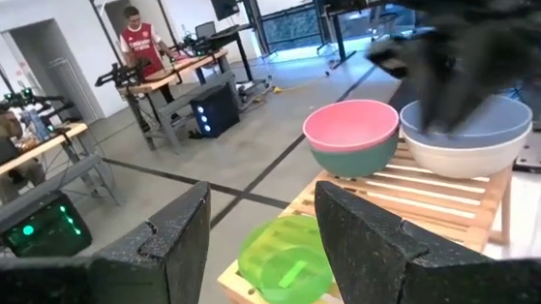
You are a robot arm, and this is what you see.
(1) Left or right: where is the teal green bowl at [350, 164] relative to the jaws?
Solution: right
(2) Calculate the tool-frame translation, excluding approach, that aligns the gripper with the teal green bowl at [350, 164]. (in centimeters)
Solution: 16.8 centimeters to the right / 14.2 centimeters down
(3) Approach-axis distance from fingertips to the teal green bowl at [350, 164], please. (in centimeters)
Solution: 34.6 centimeters
